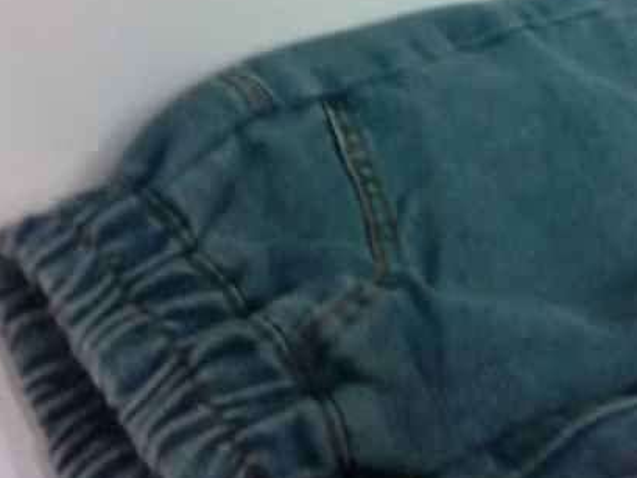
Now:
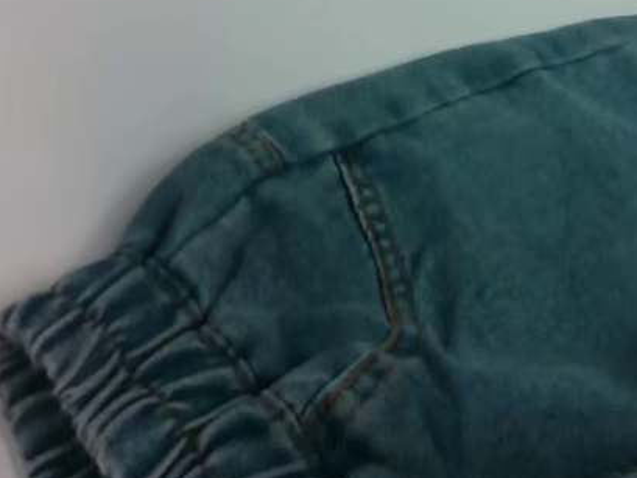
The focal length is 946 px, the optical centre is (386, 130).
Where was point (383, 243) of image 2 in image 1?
[370, 187]
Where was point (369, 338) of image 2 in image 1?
[355, 272]
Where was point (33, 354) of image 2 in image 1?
[29, 271]
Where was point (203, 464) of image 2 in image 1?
[193, 379]
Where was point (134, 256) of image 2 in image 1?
[128, 185]
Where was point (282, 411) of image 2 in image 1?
[271, 333]
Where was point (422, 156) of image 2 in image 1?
[409, 106]
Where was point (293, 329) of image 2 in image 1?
[281, 260]
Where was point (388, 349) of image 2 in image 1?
[374, 282]
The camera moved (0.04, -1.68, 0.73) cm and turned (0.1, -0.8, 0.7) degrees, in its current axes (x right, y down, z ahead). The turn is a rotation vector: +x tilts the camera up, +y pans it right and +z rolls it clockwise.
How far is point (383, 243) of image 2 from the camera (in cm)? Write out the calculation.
In image 1: (370, 187)
Lens distortion: small
Without the rotation = (370, 187) rotated by (-0.1, 0.8, -0.7) degrees = (384, 189)
Disparity in y = 189 - 243 = -54 px
Pixels from centre = 189 - 130 = 59 px
Depth = (focal length * move down - pixels from centre * move ahead) / disparity = (946 * (-1.68) - 59 * 0.73) / (-54) = (-1589.28 - 43.07) / (-54) = -1632.35 / (-54) = 30.2 cm
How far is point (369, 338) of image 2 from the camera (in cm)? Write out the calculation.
In image 1: (355, 272)
Lens distortion: small
Without the rotation = (355, 272) rotated by (-0.1, 0.8, -0.7) degrees = (370, 274)
Disparity in y = 274 - 338 = -64 px
Pixels from centre = 274 - 130 = 144 px
Depth = (focal length * move down - pixels from centre * move ahead) / disparity = (946 * (-1.68) - 144 * 0.73) / (-64) = (-1589.28 - 105.12) / (-64) = -1694.4 / (-64) = 26.5 cm
